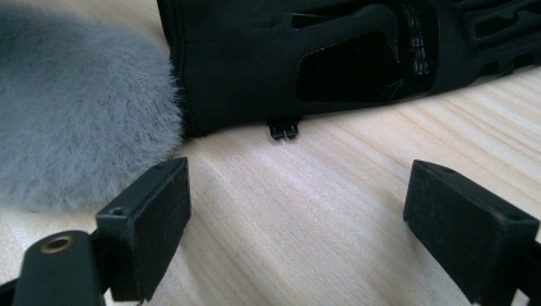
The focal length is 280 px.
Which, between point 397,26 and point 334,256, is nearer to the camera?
point 334,256

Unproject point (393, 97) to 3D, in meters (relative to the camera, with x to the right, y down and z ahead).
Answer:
(0.057, -0.025, 0.127)

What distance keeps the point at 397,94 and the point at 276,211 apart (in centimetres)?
7.8

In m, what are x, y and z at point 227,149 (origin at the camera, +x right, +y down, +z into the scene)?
(-0.018, -0.001, 0.118)

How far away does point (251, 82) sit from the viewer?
113mm

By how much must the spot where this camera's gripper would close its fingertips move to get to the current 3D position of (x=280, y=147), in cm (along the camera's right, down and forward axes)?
(-0.5, -0.9, 0.6)

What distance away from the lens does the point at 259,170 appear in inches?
4.46

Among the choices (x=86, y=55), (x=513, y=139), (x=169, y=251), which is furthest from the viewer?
(x=513, y=139)

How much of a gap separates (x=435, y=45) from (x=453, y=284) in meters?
0.10

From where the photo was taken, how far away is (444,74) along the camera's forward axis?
0.426ft

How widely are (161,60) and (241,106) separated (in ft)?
0.12

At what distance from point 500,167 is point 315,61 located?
8.8 centimetres

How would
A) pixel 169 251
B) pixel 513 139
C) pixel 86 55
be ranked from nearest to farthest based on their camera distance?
pixel 169 251 → pixel 86 55 → pixel 513 139

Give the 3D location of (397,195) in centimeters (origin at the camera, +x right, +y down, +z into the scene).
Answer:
(5.0, 1.7, 10.8)

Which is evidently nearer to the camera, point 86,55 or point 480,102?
point 86,55

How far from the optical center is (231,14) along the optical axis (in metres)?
0.13

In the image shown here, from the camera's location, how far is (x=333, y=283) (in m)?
0.09

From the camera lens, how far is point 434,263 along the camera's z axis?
0.316ft

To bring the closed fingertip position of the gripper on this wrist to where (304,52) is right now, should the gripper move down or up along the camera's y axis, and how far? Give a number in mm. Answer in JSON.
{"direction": "up", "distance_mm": 47}

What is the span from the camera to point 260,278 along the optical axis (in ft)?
0.31

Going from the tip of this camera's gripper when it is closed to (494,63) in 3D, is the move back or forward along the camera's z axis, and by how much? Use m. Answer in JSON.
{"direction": "forward", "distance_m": 0.022}

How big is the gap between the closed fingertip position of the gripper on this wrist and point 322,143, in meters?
0.02

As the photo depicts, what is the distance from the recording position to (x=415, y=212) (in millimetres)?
84

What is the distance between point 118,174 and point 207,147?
0.04 meters

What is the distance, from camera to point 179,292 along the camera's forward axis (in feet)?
0.30

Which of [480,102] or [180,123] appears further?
[480,102]
